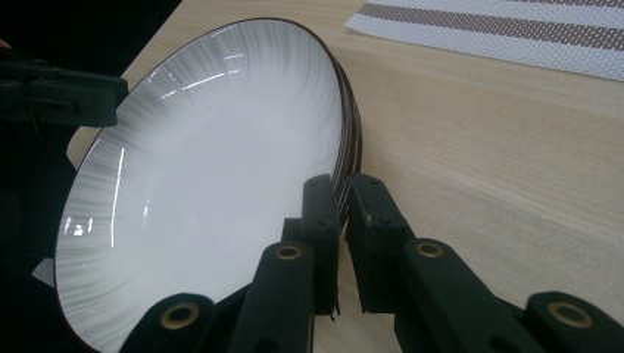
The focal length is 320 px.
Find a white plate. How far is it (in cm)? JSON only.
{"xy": [193, 172], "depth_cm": 20.1}
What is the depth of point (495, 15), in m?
0.169
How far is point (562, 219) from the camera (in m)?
0.119
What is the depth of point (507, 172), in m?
0.135
